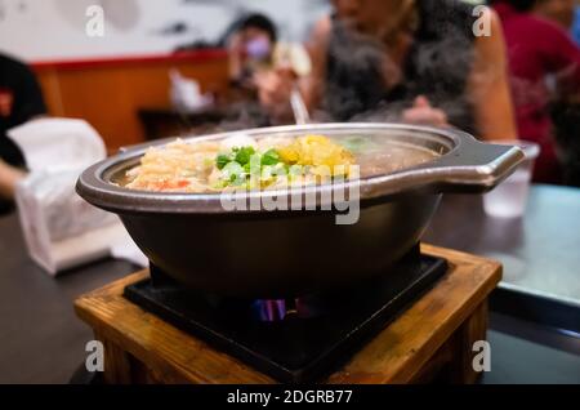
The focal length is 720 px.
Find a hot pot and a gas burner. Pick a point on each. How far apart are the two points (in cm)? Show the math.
Hot pot: pixel (298, 232), depth: about 34.3 cm
Gas burner: pixel (290, 321), depth: about 39.2 cm
Gap across the image: about 5.1 cm
Depth gap = 39.2 - 34.3 = 4.9 cm
Total distance = sqrt(gap across the image^2 + depth gap^2) = sqrt(5.1^2 + 4.9^2) = 7.1 cm
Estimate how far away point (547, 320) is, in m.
0.461
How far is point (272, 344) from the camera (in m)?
0.371
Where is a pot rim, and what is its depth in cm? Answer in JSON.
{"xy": [420, 177], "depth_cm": 33.6}
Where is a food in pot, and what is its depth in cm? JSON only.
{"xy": [266, 163], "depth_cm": 42.3}
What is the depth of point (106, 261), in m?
0.593
